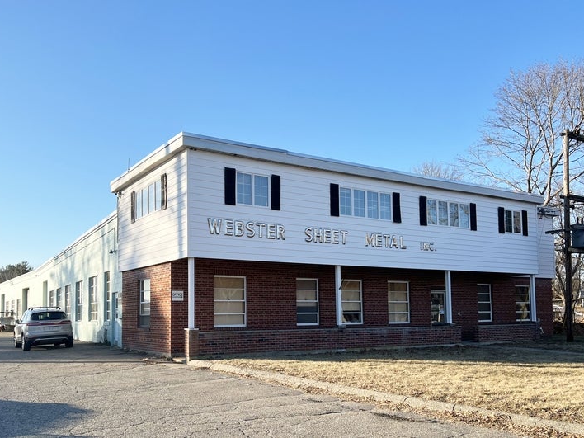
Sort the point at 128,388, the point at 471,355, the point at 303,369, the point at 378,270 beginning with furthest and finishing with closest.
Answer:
the point at 378,270 > the point at 471,355 > the point at 303,369 > the point at 128,388

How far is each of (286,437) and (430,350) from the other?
14.5 m

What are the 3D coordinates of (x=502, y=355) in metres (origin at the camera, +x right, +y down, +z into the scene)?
(6.52, 4.21, 19.43)

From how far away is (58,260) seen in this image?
36.1m

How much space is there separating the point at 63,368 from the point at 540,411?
12.1 m

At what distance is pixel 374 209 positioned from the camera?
22.7 m

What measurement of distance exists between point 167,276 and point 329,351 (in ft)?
18.8

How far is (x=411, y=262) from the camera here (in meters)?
23.4

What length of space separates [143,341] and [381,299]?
8970 mm

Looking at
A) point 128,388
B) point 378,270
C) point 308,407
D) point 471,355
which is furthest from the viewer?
point 378,270

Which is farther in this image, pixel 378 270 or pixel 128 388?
pixel 378 270

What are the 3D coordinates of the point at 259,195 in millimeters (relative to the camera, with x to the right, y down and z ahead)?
(-1036, -734, 19986)

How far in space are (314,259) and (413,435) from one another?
12789 mm

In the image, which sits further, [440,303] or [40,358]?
[440,303]

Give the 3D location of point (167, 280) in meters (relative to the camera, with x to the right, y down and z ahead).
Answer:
(-3.89, 1.93, 19.57)

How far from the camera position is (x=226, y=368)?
15533 mm

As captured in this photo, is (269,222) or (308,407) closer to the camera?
(308,407)

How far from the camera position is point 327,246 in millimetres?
21217

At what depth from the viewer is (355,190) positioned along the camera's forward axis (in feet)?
73.2

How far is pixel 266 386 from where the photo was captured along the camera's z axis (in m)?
12.7

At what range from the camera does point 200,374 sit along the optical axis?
1494 centimetres

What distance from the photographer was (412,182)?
23.6 m

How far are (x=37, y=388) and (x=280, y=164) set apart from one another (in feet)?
34.1
